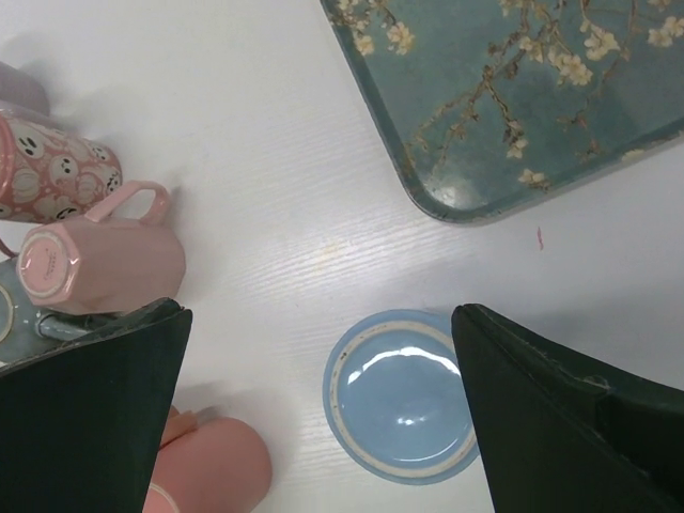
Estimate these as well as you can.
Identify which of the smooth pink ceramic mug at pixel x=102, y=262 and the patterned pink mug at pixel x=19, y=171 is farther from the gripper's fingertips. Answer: The patterned pink mug.
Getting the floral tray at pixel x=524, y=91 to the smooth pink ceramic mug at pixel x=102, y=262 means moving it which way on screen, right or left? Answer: Left.
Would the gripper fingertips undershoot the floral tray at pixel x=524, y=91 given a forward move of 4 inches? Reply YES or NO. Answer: YES.
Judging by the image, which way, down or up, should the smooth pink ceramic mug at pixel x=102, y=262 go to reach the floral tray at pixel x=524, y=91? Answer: Up.
